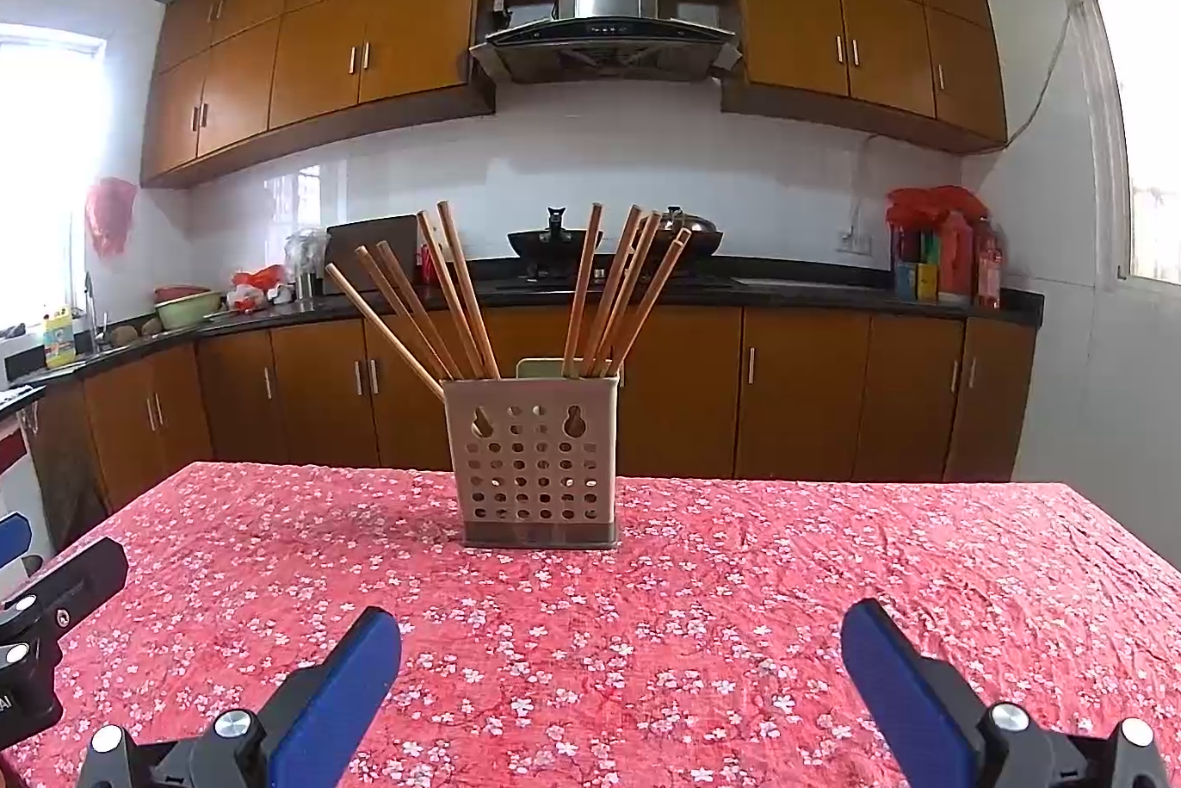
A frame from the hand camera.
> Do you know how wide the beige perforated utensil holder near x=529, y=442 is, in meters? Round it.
Approximately 0.12 m
